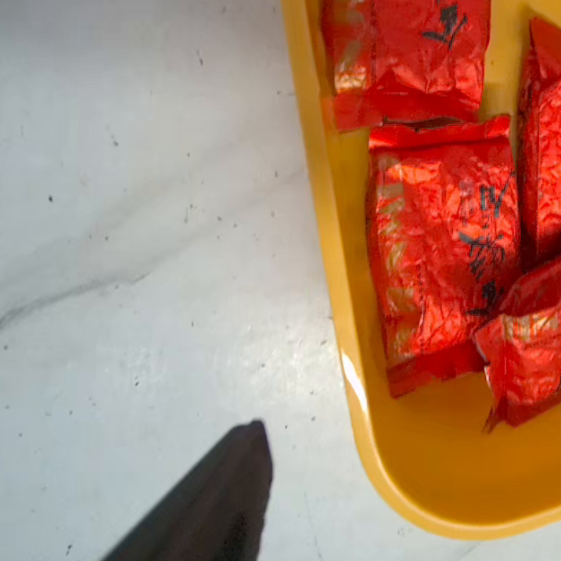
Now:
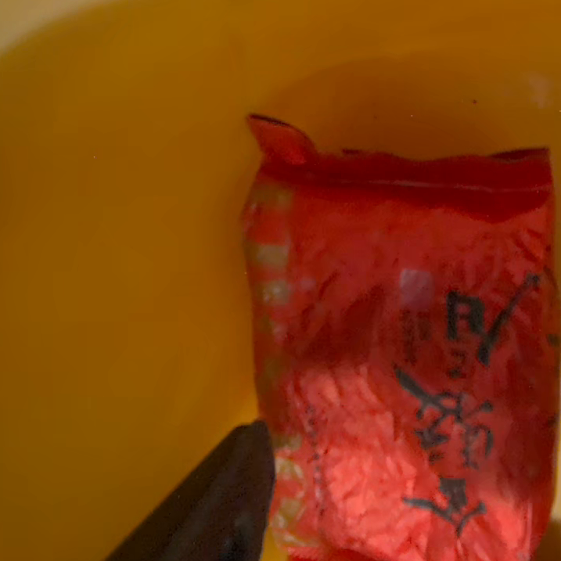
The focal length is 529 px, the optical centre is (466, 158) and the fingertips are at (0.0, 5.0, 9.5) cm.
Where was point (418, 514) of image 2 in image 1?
[429, 37]
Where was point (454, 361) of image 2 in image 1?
out of view
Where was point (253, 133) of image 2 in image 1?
out of view
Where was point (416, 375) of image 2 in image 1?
out of view
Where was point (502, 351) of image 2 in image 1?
out of view
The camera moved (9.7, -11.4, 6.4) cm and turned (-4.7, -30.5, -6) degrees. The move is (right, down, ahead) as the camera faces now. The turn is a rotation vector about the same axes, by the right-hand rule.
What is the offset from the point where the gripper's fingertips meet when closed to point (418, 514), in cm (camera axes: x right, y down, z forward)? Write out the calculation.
Same point in image 1: (429, 37)
Lens distortion: small
With the camera's turn undone = (429, 37) rotated by (4.7, 30.5, 6) degrees = (751, -16)
Parallax in y = -16 - 514 = -530 px
Pixels from centre = -16 - 158 = -174 px
Depth = (focal length * move down - pixels from centre * move ahead) / parallax = (529 * (-11.4) - (-174) * 6.4) / (-530) = (-6030.6 - (-1113.6)) / (-530) = -4917 / (-530) = 9.3 cm
Right of the camera ~ -0.8 cm
Down from the camera ~ 5.9 cm
Offset = (right, down, depth) - fingertips = (-0.8, 5.9, 9.3) - (0.0, 5.0, 9.5) = (-0.8, 0.9, -0.2) cm
If I closed now, would that point be between the fingertips? yes
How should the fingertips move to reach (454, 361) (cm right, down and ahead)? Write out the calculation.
Same point in image 1: out of view, so can't triangulate
Estimated depth ~ 8.8 cm
Right of the camera ~ -0.2 cm
Down from the camera ~ 3.1 cm
Offset = (right, down, depth) - fingertips = (-0.2, 3.1, 8.8) - (0.0, 5.0, 9.5) = (-0.2, -1.9, -0.7) cm
If I closed now, would that point be between the fingertips? no
